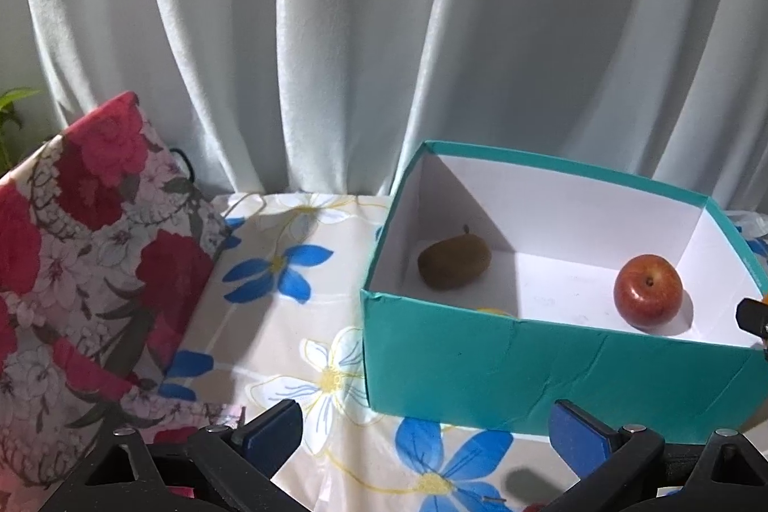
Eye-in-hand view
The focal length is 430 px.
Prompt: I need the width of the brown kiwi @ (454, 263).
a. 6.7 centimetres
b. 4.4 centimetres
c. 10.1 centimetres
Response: b

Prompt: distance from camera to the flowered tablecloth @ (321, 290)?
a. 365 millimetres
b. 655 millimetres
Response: a

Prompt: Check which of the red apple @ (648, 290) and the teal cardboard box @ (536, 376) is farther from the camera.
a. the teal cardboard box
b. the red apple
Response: b

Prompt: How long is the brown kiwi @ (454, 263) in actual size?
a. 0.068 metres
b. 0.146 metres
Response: a

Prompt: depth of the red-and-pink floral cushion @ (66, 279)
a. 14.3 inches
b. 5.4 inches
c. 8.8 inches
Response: c

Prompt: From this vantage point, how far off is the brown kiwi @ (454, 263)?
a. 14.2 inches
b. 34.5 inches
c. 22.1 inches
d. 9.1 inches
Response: a

